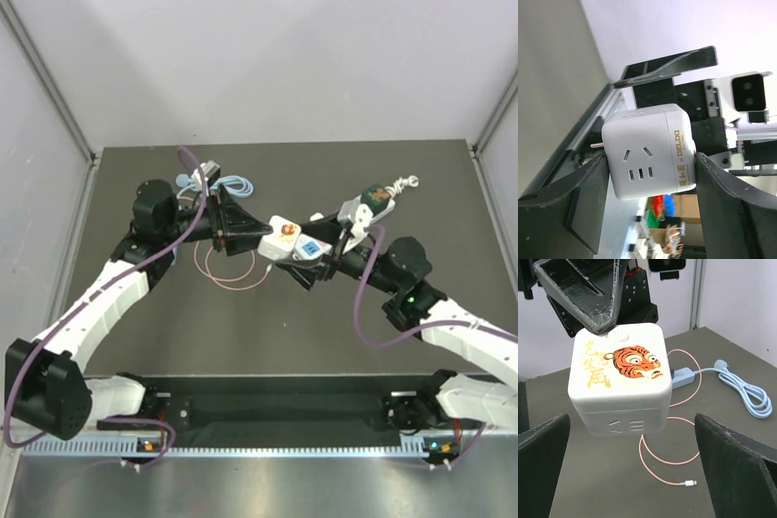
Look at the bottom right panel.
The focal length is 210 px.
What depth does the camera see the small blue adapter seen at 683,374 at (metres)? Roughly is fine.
It's about 0.59 m away.
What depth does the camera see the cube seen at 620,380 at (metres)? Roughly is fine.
It's about 0.11 m away.
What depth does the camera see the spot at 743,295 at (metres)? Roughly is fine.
It's about 0.67 m away.
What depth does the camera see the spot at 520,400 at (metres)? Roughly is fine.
It's about 0.60 m away.
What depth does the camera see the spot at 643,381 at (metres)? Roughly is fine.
It's about 0.11 m away.
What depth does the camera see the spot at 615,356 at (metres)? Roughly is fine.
It's about 0.12 m away.
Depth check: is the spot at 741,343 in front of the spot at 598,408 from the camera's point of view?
No
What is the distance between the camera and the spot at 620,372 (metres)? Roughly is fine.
0.11 m from the camera.
